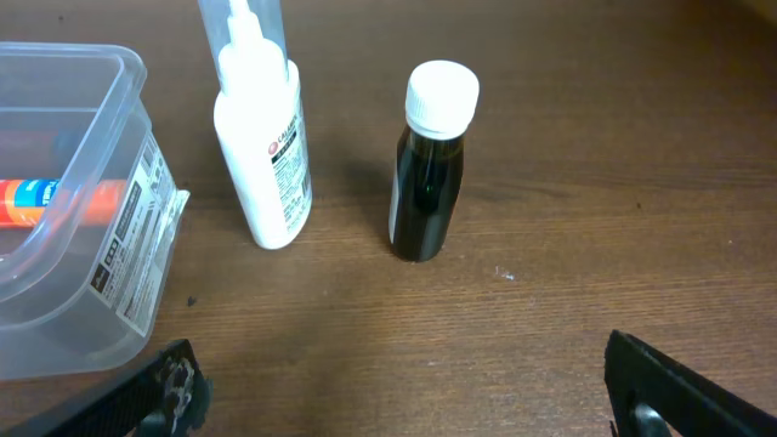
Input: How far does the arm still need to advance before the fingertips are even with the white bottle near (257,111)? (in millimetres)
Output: 98
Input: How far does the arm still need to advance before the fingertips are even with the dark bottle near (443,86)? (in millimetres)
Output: 100
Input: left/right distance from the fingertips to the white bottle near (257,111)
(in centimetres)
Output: left: 5.5
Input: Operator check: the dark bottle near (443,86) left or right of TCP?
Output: right
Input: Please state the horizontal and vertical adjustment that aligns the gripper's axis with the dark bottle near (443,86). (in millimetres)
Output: right: 24 and up: 52
